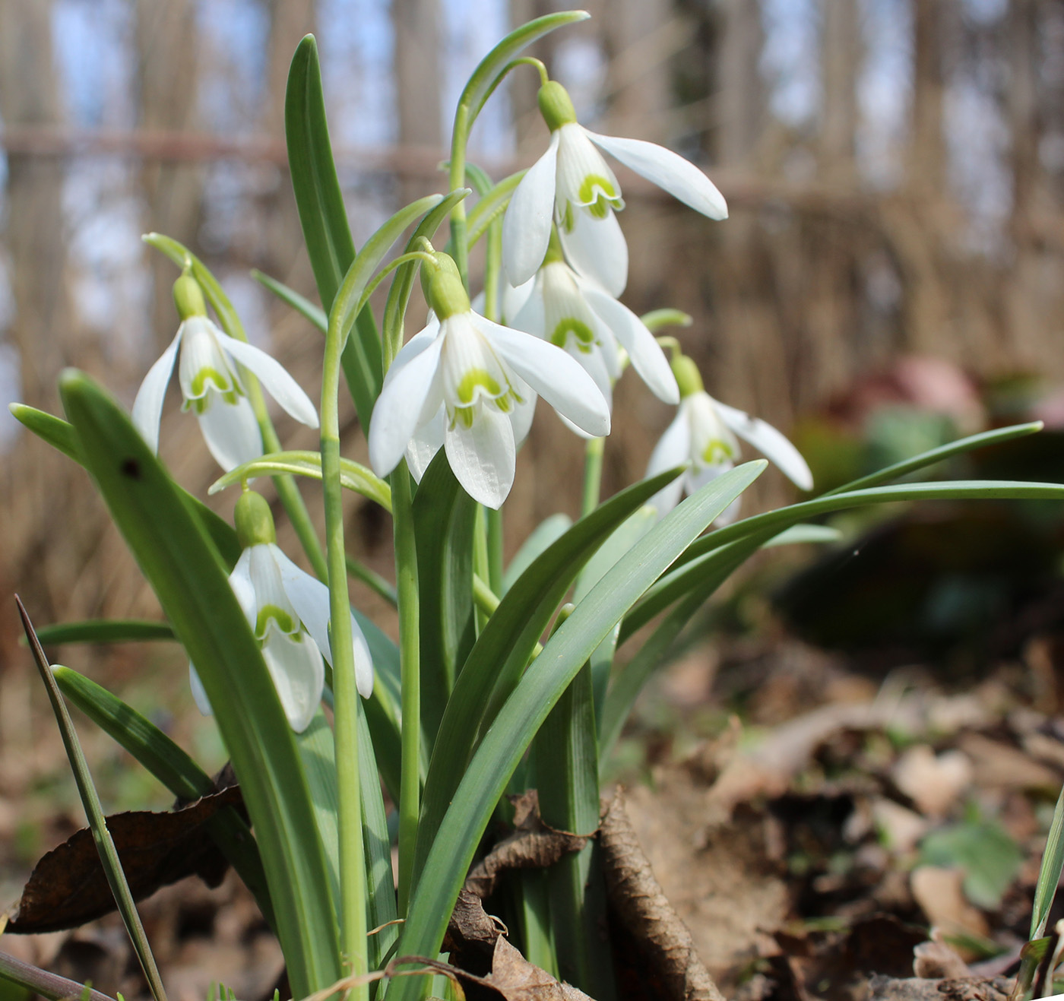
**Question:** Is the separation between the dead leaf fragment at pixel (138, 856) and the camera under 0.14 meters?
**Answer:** no

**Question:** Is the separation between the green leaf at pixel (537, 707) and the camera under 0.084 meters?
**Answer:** no

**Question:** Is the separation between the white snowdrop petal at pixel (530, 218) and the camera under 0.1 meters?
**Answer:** no

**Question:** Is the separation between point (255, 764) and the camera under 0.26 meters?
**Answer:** yes

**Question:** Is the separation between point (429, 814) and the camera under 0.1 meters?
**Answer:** no

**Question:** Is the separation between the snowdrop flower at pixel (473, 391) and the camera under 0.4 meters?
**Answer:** yes

